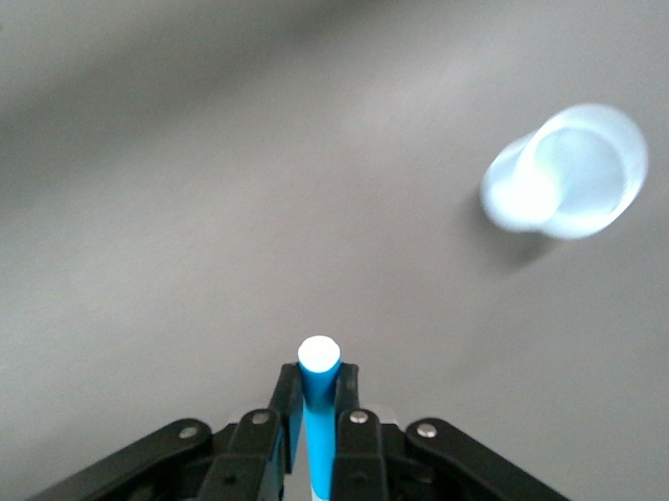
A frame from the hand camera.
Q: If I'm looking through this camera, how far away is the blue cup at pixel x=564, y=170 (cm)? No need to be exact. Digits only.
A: 38
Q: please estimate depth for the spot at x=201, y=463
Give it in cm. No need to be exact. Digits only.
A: 11
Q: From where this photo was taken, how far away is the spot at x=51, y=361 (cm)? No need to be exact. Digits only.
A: 42
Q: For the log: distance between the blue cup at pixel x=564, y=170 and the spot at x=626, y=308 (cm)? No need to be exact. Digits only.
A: 15
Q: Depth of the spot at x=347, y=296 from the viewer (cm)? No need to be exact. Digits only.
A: 41
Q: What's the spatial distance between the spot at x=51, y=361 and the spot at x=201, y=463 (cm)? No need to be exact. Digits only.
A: 41
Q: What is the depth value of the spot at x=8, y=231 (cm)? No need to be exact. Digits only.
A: 41
